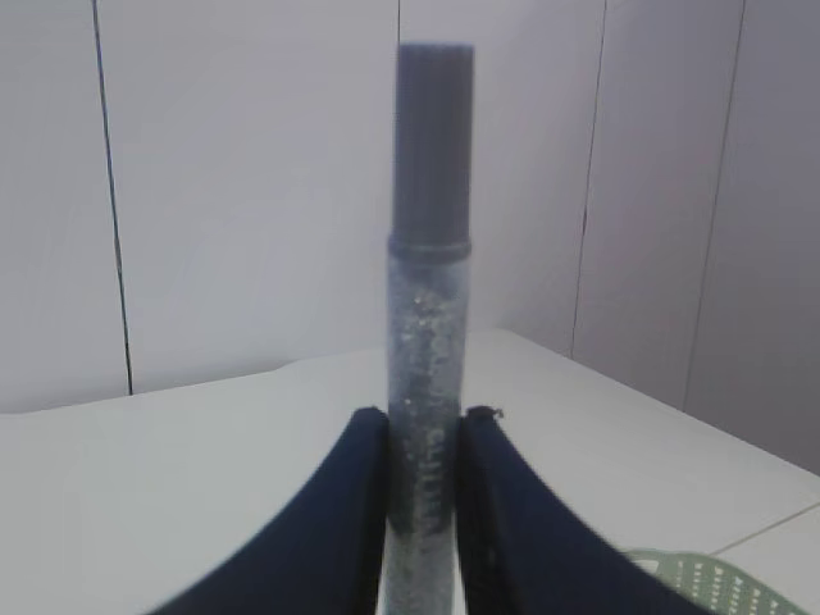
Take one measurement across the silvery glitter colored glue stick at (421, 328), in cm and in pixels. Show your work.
Real size: about 1.3 cm
Edges: (387, 327), (465, 331)
Size in the image = sqrt((465 - 387)^2 + (331 - 327)^2) = 78 px
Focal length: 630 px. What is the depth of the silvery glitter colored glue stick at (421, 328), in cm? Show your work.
Distance = focal length * real size / size in the image = 630 * 1.3 / 78 = 10.5 cm
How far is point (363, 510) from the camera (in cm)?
8.3
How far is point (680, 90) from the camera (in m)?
1.197
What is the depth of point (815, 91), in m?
1.133
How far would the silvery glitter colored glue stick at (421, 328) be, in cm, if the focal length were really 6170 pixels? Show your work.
Distance = focal length * real size / size in the image = 6170 * 1.3 / 78 = 102.8 cm
